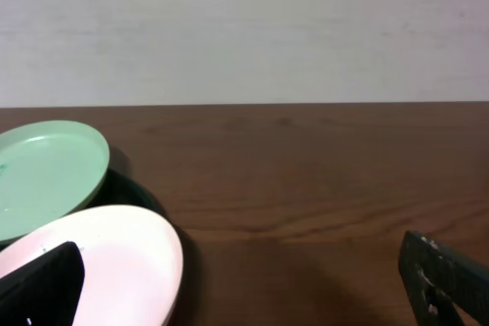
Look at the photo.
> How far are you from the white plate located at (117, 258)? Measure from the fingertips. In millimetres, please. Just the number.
237
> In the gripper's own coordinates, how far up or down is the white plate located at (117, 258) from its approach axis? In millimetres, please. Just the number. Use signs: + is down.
146
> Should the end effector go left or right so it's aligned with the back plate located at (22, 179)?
left
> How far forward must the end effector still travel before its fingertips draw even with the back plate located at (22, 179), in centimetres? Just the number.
25.4
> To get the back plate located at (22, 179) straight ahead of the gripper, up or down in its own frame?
down
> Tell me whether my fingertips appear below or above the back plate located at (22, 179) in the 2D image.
below
